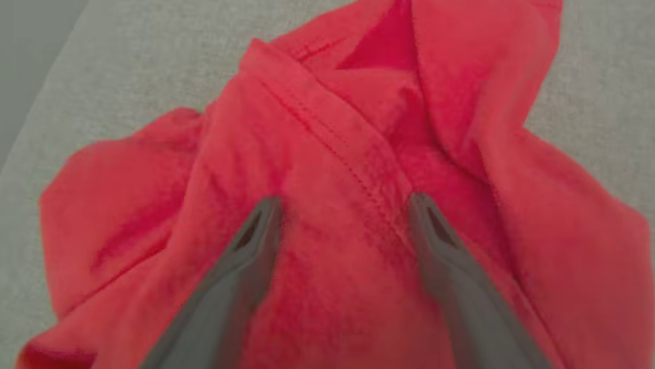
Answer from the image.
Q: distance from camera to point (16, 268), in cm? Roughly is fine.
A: roughly 17 centimetres
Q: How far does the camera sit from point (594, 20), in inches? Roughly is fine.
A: roughly 6 inches
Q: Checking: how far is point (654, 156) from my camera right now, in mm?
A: roughly 137 millimetres
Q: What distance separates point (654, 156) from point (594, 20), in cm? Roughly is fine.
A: roughly 9 centimetres
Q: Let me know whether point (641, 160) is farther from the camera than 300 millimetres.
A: no
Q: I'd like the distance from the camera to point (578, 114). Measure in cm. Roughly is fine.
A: roughly 15 centimetres
